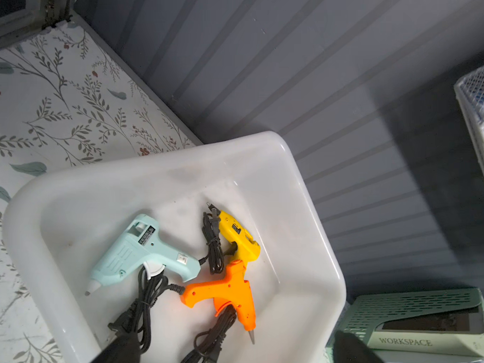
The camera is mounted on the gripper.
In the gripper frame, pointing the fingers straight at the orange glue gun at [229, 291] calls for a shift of 4 mm to the left and 175 mm down.
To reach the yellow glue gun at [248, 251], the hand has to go right.
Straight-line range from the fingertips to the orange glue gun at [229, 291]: 270 mm.
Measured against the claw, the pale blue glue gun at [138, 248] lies left.
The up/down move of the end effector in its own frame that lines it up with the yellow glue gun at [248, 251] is 166 mm down.
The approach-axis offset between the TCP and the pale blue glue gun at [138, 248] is 185 mm.
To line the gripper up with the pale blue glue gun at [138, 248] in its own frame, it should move 119 mm to the left and 87 mm down.
